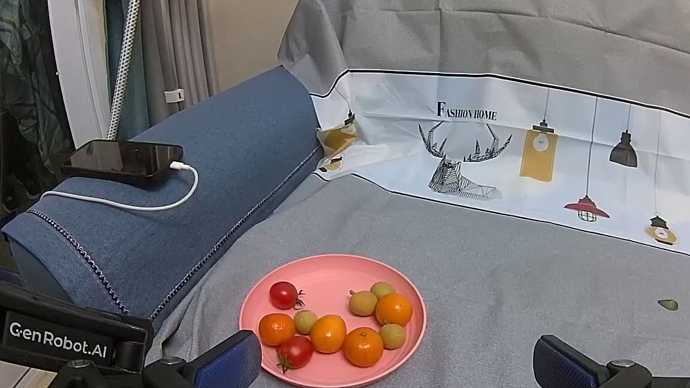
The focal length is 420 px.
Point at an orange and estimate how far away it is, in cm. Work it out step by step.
Pixel: (362, 346)
Edges: (343, 347), (383, 347)
Apparent span = 383 - 343 = 40 px
Physical span ≈ 3.9 cm
Distance from the camera = focal length * physical span / apparent span = 420 * 3.9 / 40 = 41.0 cm
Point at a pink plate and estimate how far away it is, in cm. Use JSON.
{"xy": [325, 278], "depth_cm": 50.2}
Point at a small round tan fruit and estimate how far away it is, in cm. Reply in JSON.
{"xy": [394, 333], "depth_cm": 41.6}
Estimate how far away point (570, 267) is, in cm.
54.3
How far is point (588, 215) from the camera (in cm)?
64.8
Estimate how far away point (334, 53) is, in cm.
74.0
